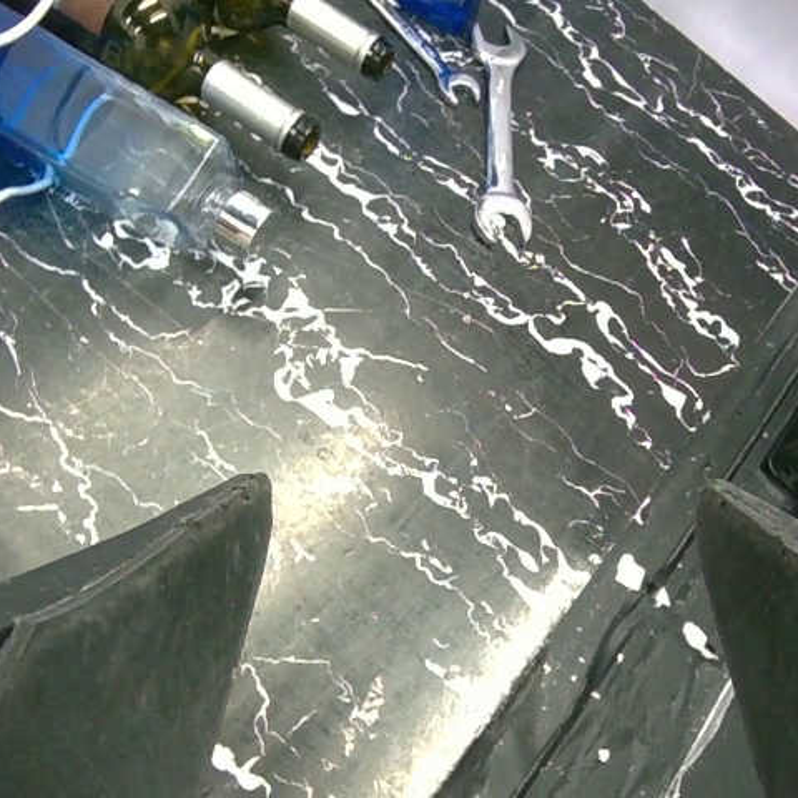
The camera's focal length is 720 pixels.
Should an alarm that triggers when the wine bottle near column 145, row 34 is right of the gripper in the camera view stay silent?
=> yes
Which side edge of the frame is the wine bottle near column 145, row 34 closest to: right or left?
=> left
